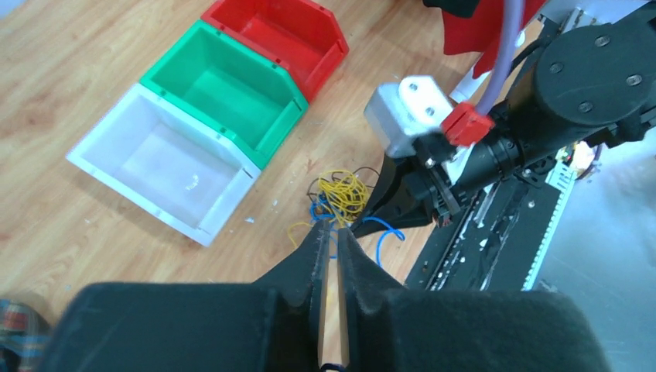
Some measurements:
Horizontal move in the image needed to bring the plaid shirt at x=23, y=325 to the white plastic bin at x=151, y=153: right.
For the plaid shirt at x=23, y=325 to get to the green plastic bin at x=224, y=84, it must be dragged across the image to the right.
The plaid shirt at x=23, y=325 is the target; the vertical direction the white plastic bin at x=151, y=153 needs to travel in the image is down.
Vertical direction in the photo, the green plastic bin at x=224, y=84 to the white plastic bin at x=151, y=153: down.
